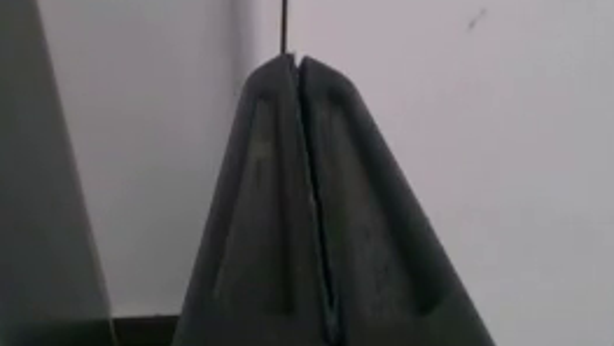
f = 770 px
In terms of distance from the camera, does the point at <155, 43> exceed the cabinet doors @ <540, 129>? Return a boolean.
True

distance camera the point at <612, 279>
0.519 meters

I need the actual distance from the cabinet doors @ <540, 129> to the point at <155, 43>, not the on-screen one.
0.362 meters

What distance separates the point at <521, 118> from the camera?
0.409 meters

